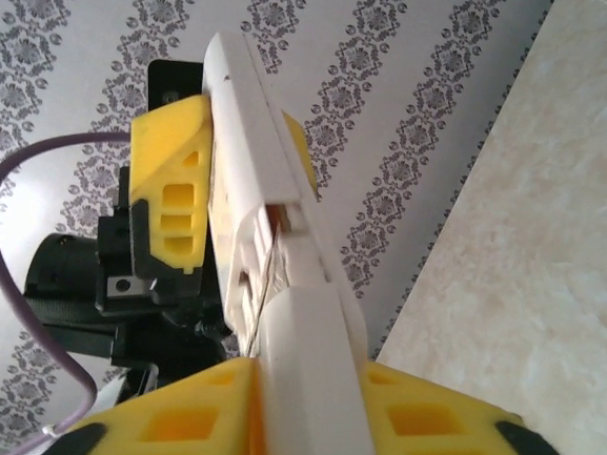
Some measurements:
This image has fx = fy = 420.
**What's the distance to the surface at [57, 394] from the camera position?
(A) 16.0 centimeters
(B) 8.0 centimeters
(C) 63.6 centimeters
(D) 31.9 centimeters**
(C) 63.6 centimeters

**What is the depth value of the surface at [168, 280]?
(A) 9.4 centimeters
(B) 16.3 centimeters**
(B) 16.3 centimeters

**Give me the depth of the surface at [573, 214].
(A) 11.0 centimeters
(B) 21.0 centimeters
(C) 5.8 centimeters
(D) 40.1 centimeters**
(D) 40.1 centimeters

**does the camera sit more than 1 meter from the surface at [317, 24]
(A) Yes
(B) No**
(B) No

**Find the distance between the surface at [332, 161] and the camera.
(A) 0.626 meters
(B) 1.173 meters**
(A) 0.626 meters

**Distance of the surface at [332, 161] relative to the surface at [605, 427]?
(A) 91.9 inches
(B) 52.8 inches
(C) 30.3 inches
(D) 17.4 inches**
(D) 17.4 inches

